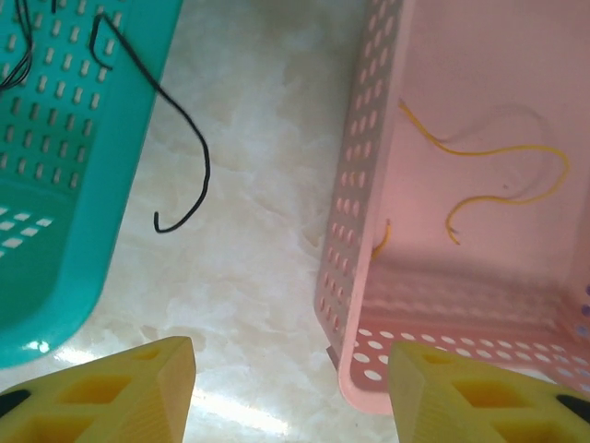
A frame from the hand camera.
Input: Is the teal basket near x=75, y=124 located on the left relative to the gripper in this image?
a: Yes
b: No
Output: a
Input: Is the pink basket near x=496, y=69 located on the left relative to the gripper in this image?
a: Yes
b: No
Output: b
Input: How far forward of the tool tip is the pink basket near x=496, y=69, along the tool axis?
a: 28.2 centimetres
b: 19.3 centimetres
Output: b
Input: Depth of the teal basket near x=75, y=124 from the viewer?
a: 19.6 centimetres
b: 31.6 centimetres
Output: a
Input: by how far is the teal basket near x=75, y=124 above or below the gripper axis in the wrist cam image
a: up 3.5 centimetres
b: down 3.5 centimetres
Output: a
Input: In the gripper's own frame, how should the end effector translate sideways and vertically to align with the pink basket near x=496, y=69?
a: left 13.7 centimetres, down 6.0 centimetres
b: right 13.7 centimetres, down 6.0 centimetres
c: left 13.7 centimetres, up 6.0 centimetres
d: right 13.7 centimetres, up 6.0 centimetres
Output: d
